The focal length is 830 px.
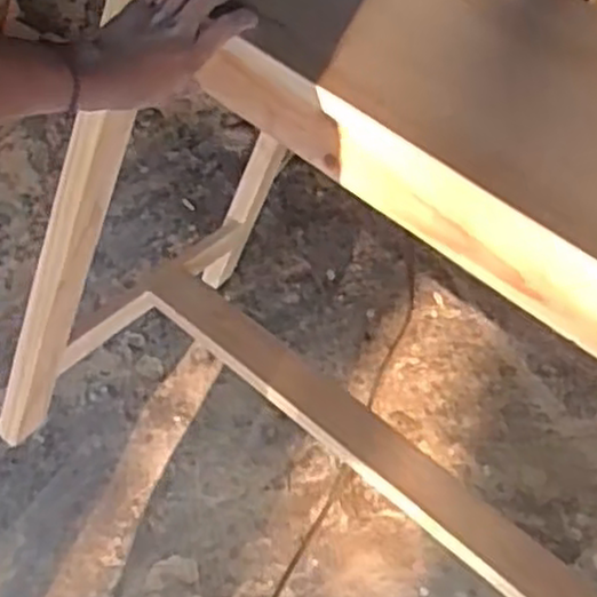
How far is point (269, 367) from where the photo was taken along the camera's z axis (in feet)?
4.03

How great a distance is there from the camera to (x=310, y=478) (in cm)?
144.5

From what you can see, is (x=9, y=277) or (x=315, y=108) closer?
(x=315, y=108)

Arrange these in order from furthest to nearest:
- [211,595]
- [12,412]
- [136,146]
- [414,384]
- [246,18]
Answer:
[136,146], [414,384], [211,595], [12,412], [246,18]

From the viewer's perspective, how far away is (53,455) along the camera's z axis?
1434 mm

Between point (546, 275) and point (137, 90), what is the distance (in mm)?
343

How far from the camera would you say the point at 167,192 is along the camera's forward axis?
1662 mm

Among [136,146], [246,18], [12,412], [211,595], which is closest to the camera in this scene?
[246,18]

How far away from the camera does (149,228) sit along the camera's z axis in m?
1.64

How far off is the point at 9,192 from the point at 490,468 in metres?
1.02

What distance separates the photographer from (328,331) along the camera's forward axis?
159.0 centimetres

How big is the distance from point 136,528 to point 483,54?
36.50 inches

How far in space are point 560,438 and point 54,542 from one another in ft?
2.80

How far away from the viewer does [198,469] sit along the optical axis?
1.43m

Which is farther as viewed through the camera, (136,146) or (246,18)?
(136,146)

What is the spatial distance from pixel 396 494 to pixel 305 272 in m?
0.54

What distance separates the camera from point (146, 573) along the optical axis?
4.484ft

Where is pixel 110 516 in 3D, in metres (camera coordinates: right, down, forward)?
(-0.305, 0.339, 1.392)

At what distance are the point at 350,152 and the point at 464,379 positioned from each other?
95.4 centimetres

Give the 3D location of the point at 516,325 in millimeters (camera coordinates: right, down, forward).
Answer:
(399, 39, 1628)

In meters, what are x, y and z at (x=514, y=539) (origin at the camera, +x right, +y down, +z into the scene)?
(0.281, 0.308, 1.224)

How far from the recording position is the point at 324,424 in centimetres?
121.3

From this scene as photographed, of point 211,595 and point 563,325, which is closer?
point 563,325
